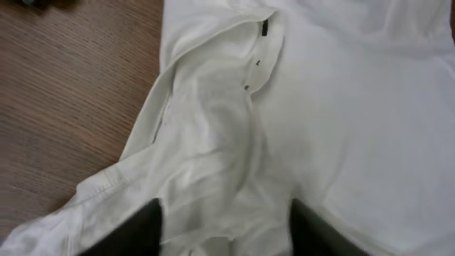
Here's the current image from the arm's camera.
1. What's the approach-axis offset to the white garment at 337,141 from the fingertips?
112 mm.
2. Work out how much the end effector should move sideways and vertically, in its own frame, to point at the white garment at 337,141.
100 mm to the right / 30 mm down.
